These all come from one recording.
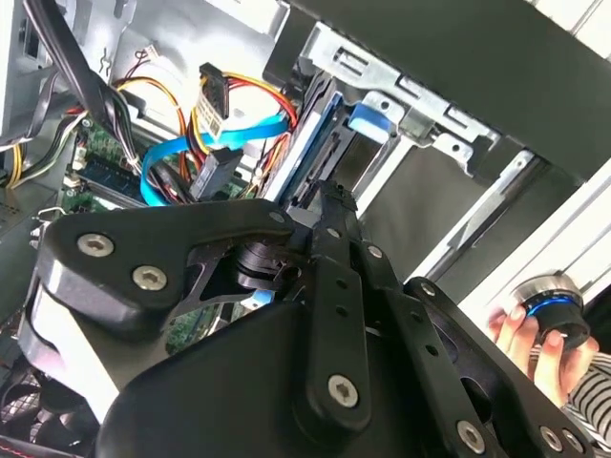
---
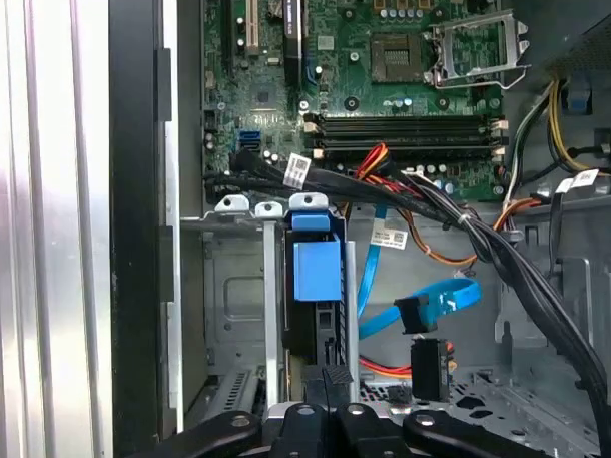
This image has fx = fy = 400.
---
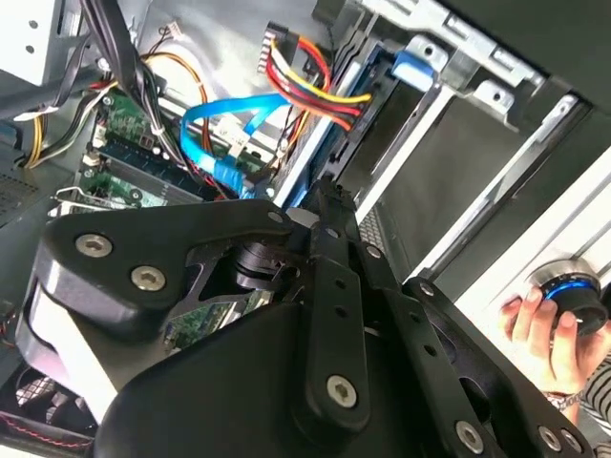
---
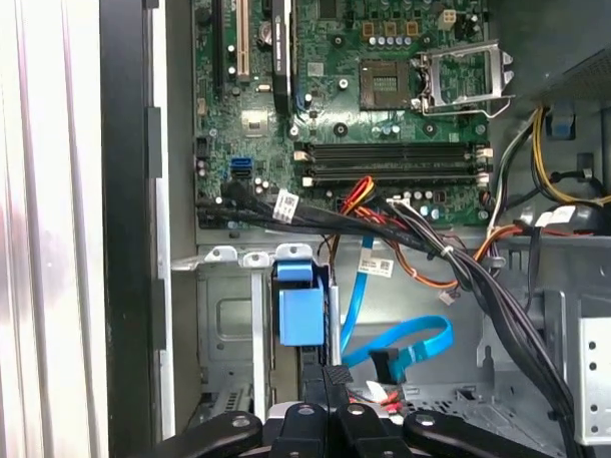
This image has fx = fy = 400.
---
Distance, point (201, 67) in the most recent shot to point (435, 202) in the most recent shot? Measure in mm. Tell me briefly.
approx 225 mm
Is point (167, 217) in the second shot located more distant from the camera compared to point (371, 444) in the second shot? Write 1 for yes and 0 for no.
1
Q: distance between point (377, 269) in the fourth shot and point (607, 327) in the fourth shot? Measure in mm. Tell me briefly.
About 138 mm apart.
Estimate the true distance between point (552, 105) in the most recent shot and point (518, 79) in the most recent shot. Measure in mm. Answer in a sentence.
My estimate is 43 mm.
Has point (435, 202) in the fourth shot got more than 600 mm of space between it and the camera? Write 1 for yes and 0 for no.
0
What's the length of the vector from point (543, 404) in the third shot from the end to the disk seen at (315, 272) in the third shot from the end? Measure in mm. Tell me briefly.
Looks like 220 mm.
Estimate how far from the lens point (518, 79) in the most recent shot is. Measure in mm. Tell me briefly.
304 mm, roughly.
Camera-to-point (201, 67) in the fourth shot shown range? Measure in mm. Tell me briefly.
Close to 328 mm.
